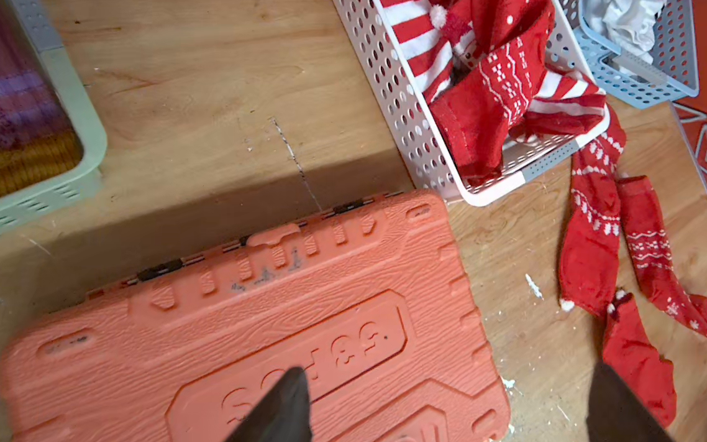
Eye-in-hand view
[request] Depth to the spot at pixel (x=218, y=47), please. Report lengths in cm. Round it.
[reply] 35 cm
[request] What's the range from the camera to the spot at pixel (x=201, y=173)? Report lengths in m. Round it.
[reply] 0.34 m
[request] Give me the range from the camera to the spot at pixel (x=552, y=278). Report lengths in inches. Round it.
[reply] 17 in
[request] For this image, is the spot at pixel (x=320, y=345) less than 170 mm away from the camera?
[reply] no
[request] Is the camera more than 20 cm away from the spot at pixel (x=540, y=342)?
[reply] yes
